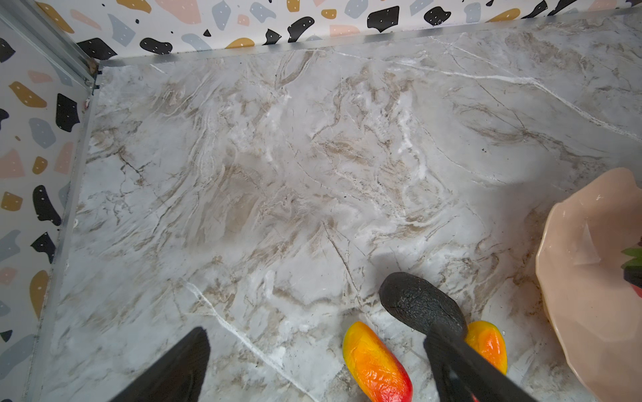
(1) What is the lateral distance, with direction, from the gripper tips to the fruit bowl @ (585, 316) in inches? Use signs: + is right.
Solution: 12.1
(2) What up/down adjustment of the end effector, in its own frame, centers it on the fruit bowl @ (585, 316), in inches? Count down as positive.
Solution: 5.0
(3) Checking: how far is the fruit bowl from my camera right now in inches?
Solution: 10.1
